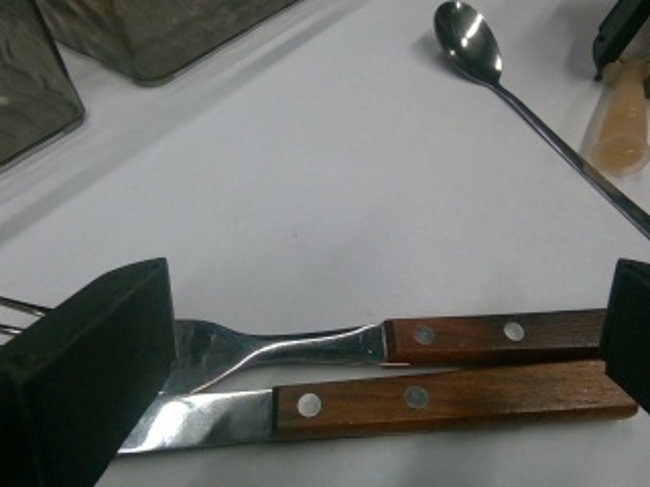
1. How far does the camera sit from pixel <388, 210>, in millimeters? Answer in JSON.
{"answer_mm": 166}
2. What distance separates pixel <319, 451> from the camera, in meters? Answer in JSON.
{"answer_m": 0.114}
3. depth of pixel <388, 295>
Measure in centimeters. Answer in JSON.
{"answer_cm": 14.4}
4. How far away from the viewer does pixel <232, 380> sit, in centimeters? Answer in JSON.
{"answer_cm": 12.5}
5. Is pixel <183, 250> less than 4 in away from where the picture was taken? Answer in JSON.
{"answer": false}
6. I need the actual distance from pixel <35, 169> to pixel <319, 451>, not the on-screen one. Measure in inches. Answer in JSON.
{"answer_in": 5.9}
